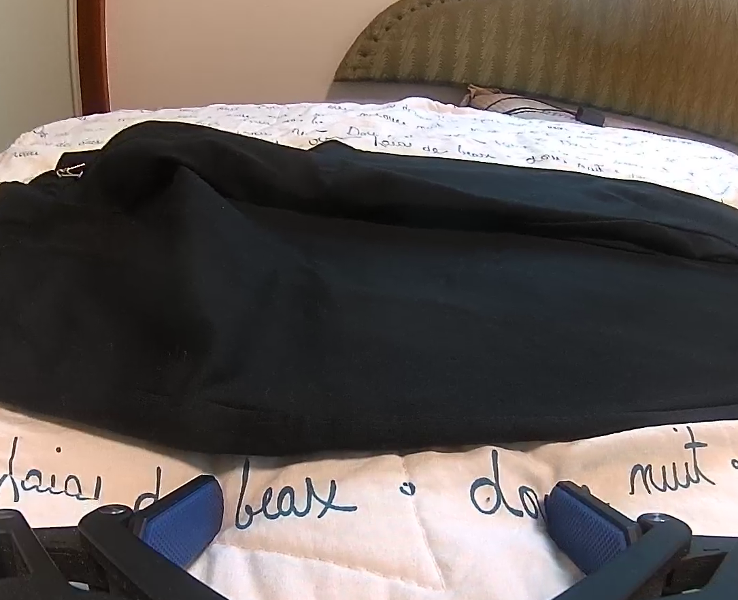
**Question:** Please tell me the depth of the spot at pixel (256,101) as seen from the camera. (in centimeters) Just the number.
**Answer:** 147

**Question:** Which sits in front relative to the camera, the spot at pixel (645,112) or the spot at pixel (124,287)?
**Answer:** spot at pixel (124,287)

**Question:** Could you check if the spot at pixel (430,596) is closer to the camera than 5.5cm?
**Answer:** No

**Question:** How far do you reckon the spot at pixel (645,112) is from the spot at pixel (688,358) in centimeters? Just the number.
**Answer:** 162

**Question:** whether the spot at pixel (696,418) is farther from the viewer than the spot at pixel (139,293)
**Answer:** No

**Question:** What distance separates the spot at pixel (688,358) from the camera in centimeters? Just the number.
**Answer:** 20

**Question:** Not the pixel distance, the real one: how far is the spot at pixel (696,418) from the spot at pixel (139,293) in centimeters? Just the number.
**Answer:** 24

